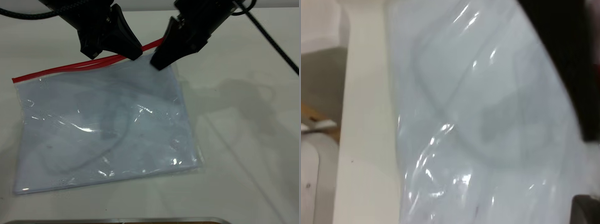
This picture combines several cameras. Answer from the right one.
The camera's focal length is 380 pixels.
Along the camera's viewing axis, the surface at (x=308, y=213) is twenty-eight inches out.
Along the camera's viewing axis, the surface at (x=426, y=38) is fourteen inches out.
From the viewpoint of this photo, the surface at (x=370, y=222) is twelve inches away.
From the lens, the surface at (x=385, y=21) is about fifteen inches away.
From where the picture was taken, the surface at (x=484, y=152) is about twelve inches away.
